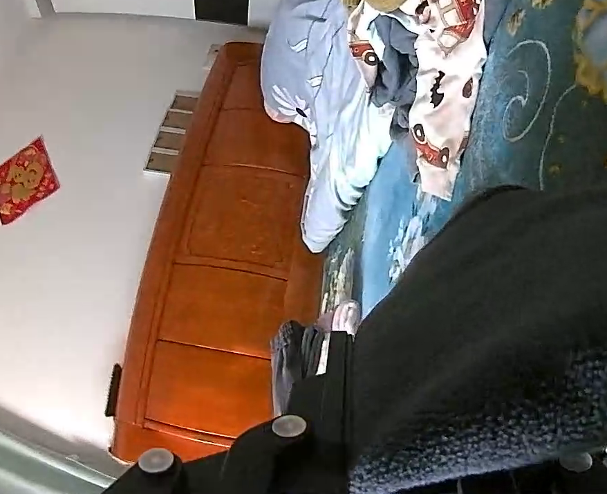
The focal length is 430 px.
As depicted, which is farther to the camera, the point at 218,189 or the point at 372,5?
the point at 218,189

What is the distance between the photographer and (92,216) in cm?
157.6

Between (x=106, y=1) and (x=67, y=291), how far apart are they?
5.135 feet

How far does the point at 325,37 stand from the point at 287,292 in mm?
765

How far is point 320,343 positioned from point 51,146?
5.370 feet

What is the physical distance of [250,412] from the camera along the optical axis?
1210 mm

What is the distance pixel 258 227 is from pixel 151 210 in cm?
49.2

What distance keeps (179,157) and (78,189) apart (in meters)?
0.49

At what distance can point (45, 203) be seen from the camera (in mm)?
1578

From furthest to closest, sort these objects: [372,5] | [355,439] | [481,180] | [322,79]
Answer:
[322,79] → [372,5] → [481,180] → [355,439]

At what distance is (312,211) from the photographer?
1.15m

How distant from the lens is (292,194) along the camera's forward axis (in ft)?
4.79

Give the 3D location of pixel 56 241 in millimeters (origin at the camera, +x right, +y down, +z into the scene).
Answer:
(-1015, -16, 1526)

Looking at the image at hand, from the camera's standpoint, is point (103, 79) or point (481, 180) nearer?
point (481, 180)

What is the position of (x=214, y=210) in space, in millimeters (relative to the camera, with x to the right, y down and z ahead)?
(-308, -123, 1443)

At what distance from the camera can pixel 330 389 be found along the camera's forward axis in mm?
93

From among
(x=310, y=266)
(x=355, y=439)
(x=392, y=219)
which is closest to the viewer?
(x=355, y=439)

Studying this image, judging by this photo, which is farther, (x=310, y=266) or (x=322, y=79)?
(x=310, y=266)

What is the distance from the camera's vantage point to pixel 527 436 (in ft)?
0.18

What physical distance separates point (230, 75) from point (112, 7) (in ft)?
3.29

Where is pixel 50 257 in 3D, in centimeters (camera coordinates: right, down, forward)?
(-102.6, 5.0, 149.8)

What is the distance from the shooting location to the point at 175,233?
142.2cm

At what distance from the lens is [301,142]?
1.53 metres
